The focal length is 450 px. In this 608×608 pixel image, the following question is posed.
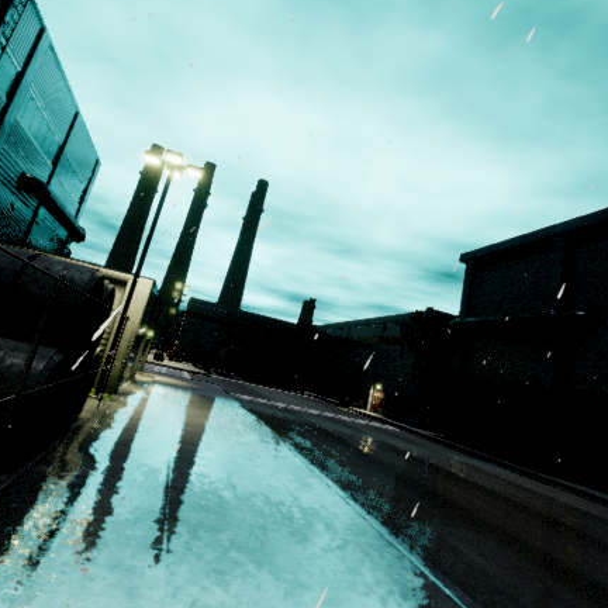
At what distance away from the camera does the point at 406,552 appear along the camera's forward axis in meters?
7.81

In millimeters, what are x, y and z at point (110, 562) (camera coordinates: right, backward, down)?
(-2099, -5375, 2766)

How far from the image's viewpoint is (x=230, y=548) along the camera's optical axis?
6.47 metres

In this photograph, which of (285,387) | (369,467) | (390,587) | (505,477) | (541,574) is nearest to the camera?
(390,587)

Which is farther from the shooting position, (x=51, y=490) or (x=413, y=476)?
(x=413, y=476)

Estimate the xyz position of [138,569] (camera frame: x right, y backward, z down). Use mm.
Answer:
(-1787, -5363, 2836)

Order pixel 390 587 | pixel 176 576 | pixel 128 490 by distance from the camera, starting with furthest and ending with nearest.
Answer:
pixel 128 490, pixel 390 587, pixel 176 576

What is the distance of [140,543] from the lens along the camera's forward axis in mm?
5985

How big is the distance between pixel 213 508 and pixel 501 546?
6.76 metres

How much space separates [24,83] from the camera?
779 inches

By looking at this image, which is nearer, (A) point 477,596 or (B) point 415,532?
(A) point 477,596

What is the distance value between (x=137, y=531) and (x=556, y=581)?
7.76 meters

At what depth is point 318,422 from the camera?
2922cm

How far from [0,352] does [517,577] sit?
10.0 m

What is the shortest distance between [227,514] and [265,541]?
3.35ft

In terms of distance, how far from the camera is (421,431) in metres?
39.2

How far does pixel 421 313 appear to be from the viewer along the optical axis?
4527cm

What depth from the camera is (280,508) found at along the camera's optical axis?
8718mm

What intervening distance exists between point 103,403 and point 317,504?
401 inches

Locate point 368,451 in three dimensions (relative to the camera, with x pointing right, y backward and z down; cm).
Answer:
(295, -2135, 651)

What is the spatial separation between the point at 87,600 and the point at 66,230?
103 ft

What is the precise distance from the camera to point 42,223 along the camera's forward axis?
28562mm

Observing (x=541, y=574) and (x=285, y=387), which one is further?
(x=285, y=387)
